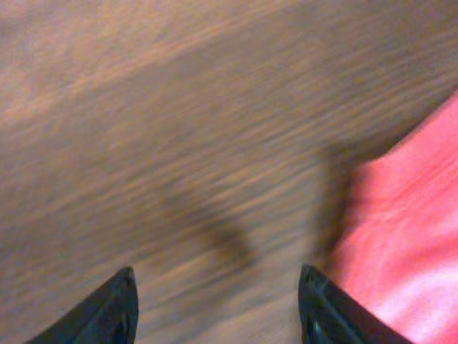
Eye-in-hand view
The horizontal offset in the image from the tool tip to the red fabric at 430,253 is 8.1 centimetres to the right.
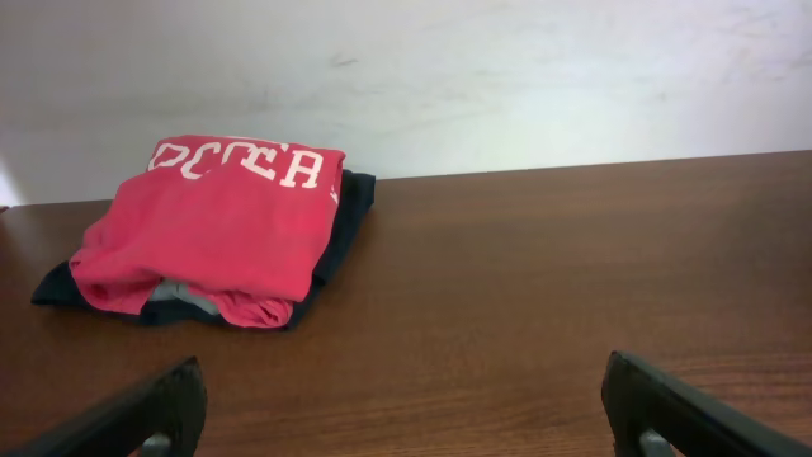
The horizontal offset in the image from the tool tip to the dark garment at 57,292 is 33.3 centimetres to the left.
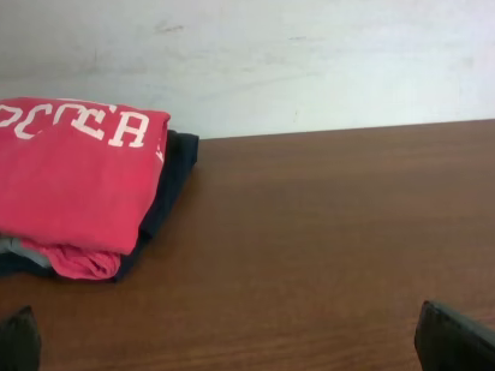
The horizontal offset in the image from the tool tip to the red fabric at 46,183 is 16.2 centimetres to the left.
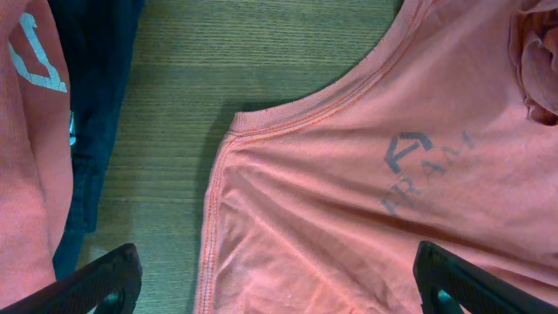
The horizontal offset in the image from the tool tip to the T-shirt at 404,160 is 10.3 centimetres to the right.
